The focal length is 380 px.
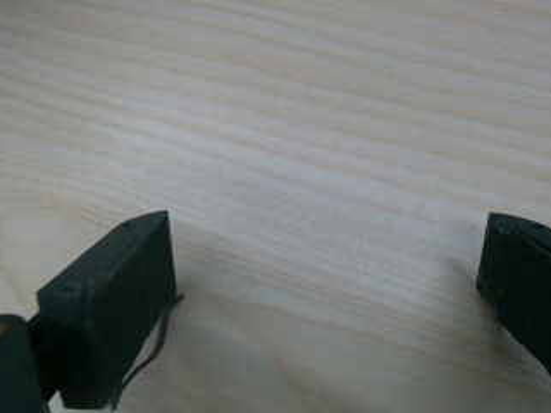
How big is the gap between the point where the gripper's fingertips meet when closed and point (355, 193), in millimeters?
15

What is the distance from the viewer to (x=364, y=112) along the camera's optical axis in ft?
0.424

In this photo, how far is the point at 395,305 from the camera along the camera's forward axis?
3.83 inches

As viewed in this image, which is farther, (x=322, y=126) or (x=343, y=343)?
(x=322, y=126)

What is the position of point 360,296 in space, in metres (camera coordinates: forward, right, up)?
(0.099, 0.023, -0.024)

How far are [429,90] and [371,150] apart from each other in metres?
0.036

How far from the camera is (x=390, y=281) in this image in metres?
0.100

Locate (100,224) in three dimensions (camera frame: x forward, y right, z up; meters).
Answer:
(0.113, -0.052, -0.005)

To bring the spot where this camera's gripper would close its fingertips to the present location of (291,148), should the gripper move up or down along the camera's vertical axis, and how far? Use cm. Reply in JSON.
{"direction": "up", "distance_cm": 2.5}

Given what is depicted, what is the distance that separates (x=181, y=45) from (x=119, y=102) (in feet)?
0.116

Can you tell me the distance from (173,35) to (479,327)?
0.493ft

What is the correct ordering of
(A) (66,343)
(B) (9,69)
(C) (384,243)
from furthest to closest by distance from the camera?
(B) (9,69)
(C) (384,243)
(A) (66,343)

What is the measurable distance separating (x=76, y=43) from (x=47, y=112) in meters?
0.036

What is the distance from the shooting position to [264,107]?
0.132 meters

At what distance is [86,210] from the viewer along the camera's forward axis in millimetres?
116

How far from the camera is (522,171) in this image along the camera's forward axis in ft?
0.377

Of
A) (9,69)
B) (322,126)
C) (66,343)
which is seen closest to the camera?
(66,343)

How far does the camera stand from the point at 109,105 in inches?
5.36

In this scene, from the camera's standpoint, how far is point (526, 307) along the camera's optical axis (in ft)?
0.234

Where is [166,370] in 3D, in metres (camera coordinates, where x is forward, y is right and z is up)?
(0.093, -0.027, -0.040)

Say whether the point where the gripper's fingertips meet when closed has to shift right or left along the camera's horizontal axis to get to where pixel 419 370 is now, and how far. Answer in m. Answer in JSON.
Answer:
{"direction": "right", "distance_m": 0.021}

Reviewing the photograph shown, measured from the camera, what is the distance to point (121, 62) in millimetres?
147

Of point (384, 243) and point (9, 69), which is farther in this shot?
point (9, 69)

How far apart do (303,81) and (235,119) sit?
30 millimetres

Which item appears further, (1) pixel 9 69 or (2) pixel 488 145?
(1) pixel 9 69

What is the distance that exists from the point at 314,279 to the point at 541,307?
5.2cm

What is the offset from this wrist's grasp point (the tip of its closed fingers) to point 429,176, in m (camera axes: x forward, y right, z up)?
(0.004, 0.034, 0.016)
